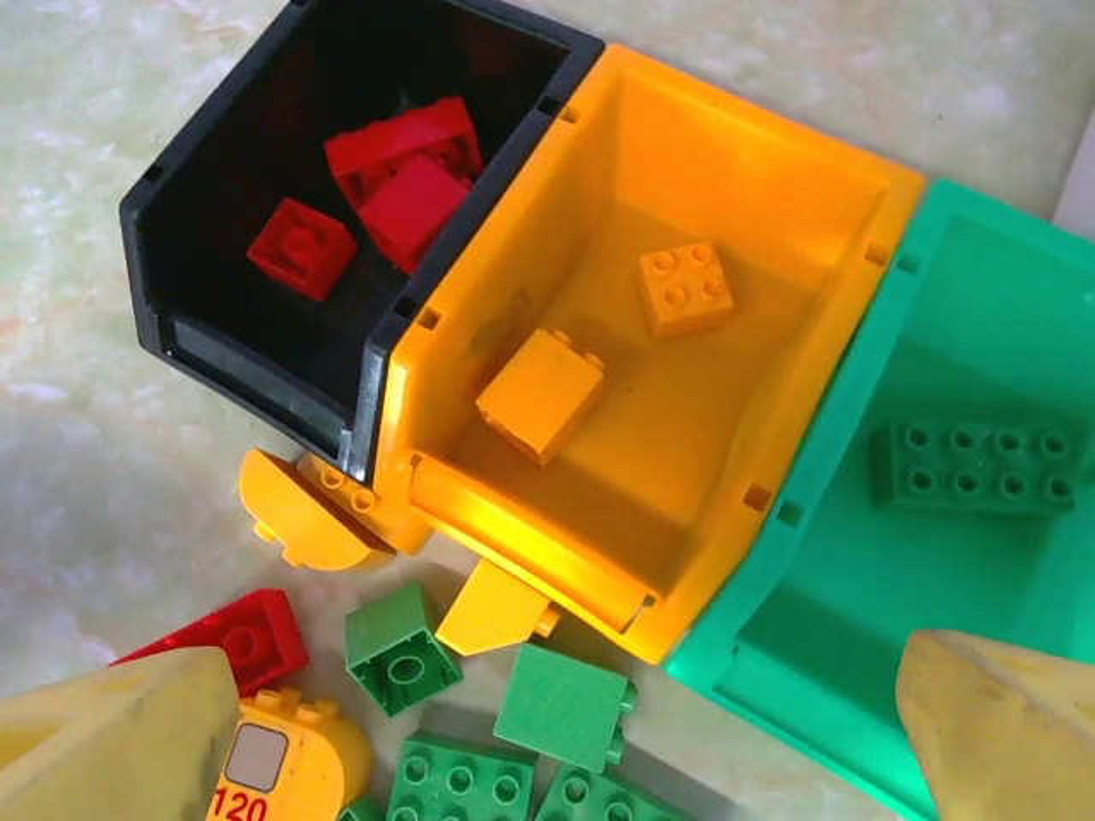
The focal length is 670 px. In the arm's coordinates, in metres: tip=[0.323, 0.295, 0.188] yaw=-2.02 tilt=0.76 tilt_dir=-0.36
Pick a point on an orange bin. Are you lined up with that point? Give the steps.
Orange bin: pixel (770, 223)
Going straight down, the gripper lands at: (603, 649)
Offset right in the image ≈ 0.073 m
Offset up in the image ≈ 0.159 m
Image right, in the arm's axes = (cos(yaw), sin(yaw)) = (cos(-2.02), sin(-2.02)) = (-0.434, -0.901)
Image up, in the arm's axes = (-sin(yaw), cos(yaw)) = (0.901, -0.434)
Move = offset right × image right + offset up × image up = 0.073 × (-0.434, -0.901) + 0.159 × (0.901, -0.434) = (0.112, -0.135) m
Target = tip + move = (0.323, 0.295) + (0.112, -0.135) = (0.435, 0.160) m
Distance to move = √(0.112² + (-0.135)²) = 0.175 m
Lined up (within 0.02 m)? 0.175 ≥ 0.02, so no
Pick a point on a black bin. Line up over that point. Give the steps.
Black bin: pixel (171, 257)
Going straight down, the gripper lands at: (603, 649)
Offset right in the image ≈ -0.158 m
Offset up in the image ≈ 0.146 m
Image right, in the arm's axes = (cos(yaw), sin(yaw)) = (cos(-2.02), sin(-2.02)) = (-0.434, -0.901)
Image up, in the arm's axes = (-sin(yaw), cos(yaw)) = (0.901, -0.434)
Move = offset right × image right + offset up × image up = -0.158 × (-0.434, -0.901) + 0.146 × (0.901, -0.434) = (0.200, 0.079) m
Target = tip + move = (0.323, 0.295) + (0.200, 0.079) = (0.523, 0.374) m
Distance to move = √(0.200² + 0.079²) = 0.215 m
Lined up before the move (within 0.02 m)? 0.215 ≥ 0.02, so no
